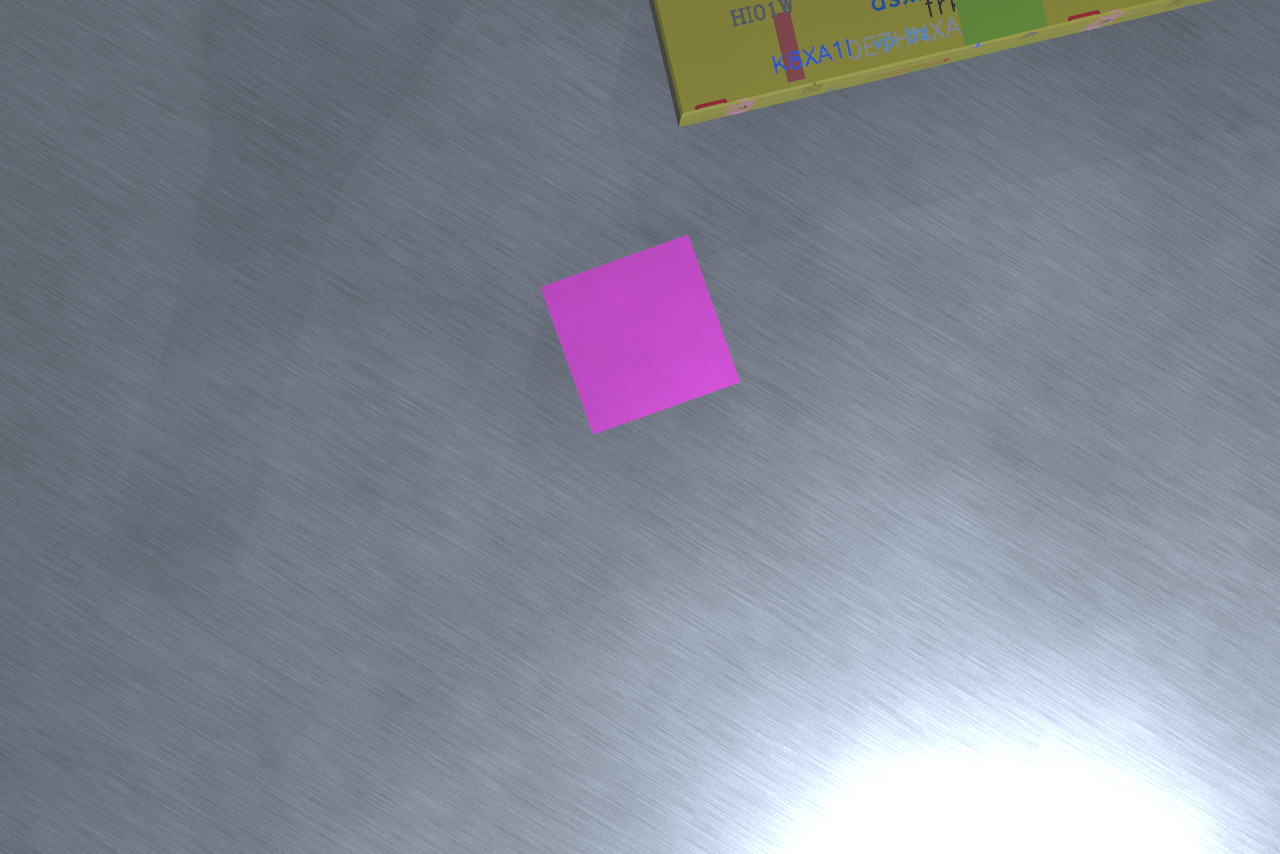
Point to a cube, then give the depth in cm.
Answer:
(640,334), 60.5 cm

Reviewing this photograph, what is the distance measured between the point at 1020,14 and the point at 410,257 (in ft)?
0.596

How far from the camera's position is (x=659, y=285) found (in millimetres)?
605

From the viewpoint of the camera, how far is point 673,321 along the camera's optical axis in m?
0.605

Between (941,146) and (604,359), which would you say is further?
(941,146)

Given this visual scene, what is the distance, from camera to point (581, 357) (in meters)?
0.606

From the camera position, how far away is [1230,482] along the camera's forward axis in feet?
2.129

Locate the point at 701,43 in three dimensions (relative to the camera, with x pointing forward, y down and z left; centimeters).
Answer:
(61.0, -10.3, -1.6)

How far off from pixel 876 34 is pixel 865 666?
0.178 meters

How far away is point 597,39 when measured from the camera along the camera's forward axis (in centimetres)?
64.3

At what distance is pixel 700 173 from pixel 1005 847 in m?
0.211

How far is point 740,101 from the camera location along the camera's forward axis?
0.611 metres

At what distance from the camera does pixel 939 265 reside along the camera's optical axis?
646 millimetres

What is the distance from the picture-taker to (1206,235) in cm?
64.6

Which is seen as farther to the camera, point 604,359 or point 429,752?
point 429,752

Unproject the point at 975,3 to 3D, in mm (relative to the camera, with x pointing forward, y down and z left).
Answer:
(610, -113, -90)

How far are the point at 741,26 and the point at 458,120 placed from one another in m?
0.088
